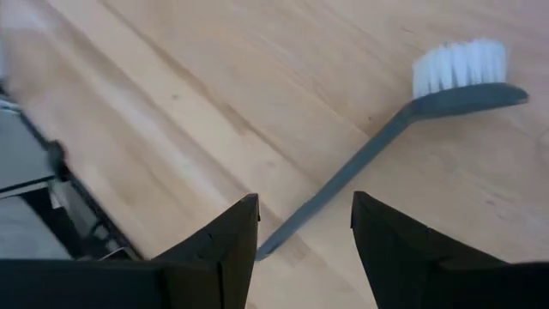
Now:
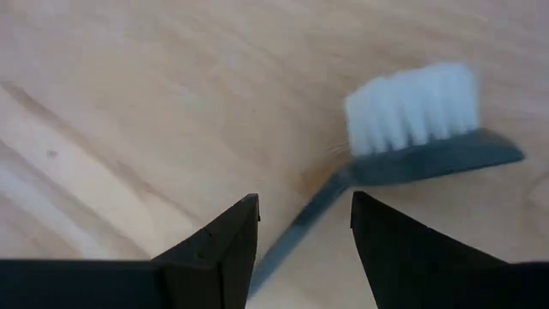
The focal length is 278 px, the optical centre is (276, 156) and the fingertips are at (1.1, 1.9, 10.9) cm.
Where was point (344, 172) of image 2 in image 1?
[406, 110]
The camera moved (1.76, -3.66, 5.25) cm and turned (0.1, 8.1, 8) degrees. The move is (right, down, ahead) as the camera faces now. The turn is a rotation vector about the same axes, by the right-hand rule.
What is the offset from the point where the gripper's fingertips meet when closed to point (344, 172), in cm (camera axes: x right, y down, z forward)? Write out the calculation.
Same point in image 1: (406, 110)
Lens distortion: small
Without the rotation = (406, 110) rotated by (-0.1, -8.1, -8) degrees = (354, 99)
Shift in y = 99 − 172 = -73 px
Pixels from centre = 99 − 156 = -57 px
Depth = (focal length × move down − pixels from centre × move ahead) / shift = (278 × (-3.66) − (-57) × 5.25) / (-73) = (-1017.48 − (-299.25)) / (-73) = -718.23 / (-73) = 9.8 cm
Right of the camera = (x − centre x) × depth / focal length = (344 − 276) × 9.8 / 278 = 2.4 cm
Down from the camera = (y − centre y) × depth / focal length = (172 − 156) × 9.8 / 278 = 0.6 cm
Offset = (right, down, depth) − fingertips = (2.4, 0.6, 9.8) − (1.1, 1.9, 10.9) = (1.3, -1.3, -1.1) cm
Between the fingers? maybe
